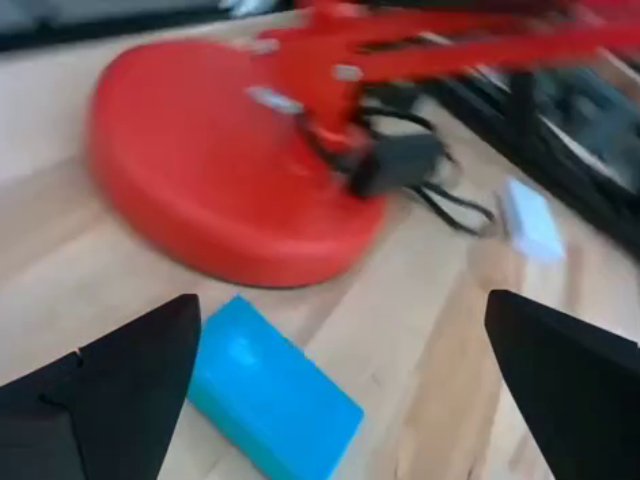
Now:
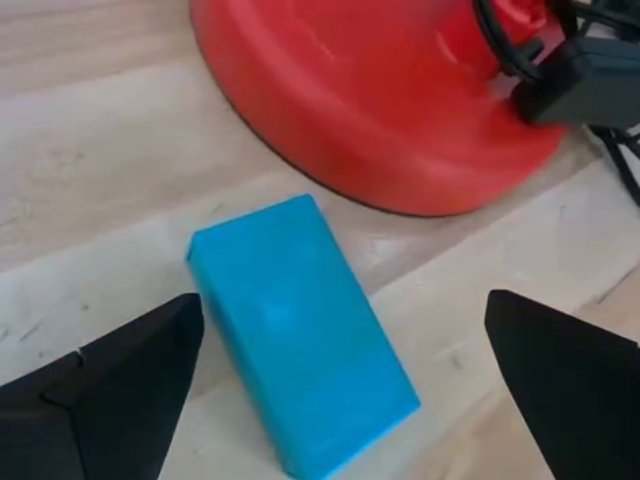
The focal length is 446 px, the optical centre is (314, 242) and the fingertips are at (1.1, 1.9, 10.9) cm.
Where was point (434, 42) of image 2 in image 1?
[284, 165]
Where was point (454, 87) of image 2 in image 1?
[306, 190]
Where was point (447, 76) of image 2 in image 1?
[300, 184]
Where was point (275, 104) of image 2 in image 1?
[192, 239]
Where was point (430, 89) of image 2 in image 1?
[291, 196]
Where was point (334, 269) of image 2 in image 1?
[273, 340]
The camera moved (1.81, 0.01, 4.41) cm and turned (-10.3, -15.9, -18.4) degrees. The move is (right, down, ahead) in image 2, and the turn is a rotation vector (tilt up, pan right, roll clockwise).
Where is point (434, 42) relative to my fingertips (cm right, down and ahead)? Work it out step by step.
Same point in image 1: (284, 165)
Lens distortion: small
Without the rotation = (284, 165) rotated by (10.3, 15.9, 18.4) degrees = (451, 91)
Parallax in y = 91 - 42 = 49 px
Pixels from centre = 91 - 242 = -151 px
Depth = (focal length · move down - pixels from centre · move ahead) / parallax = (446 · 0.01 - (-151) · 4.41) / 49 = (4.46 - (-665.91)) / 49 = 670.37 / 49 = 13.7 cm
Right of the camera = (x - centre x) · depth / focal length = (434 - 314) · 13.7 / 446 = 3.7 cm
Down from the camera = (y - centre y) · depth / focal length = (42 - 242) · 13.7 / 446 = -6.1 cm
Offset = (right, down, depth) - fingertips = (3.7, -6.1, 13.7) - (1.1, 1.9, 10.9) = (2.6, -8.0, 2.8) cm
Would closing now pinch that exact spot? no
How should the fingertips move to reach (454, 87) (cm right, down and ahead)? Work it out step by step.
Same point in image 1: (306, 190)
Lens distortion: small
Without the rotation = (306, 190) rotated by (10.3, 15.9, 18.4) degrees = (465, 124)
Parallax in y = 124 - 87 = 37 px
Pixels from centre = 124 - 242 = -118 px
Depth = (focal length · move down - pixels from centre · move ahead) / parallax = (446 · 0.01 - (-118) · 4.41) / 37 = (4.46 - (-520.38)) / 37 = 524.84 / 37 = 14.2 cm
Right of the camera = (x - centre x) · depth / focal length = (454 - 314) · 14.2 / 446 = 4.5 cm
Down from the camera = (y - centre y) · depth / focal length = (87 - 242) · 14.2 / 446 = -4.9 cm
Offset = (right, down, depth) - fingertips = (4.5, -4.9, 14.2) - (1.1, 1.9, 10.9) = (3.4, -6.8, 3.3) cm
Would closing now pinch that exact spot? no
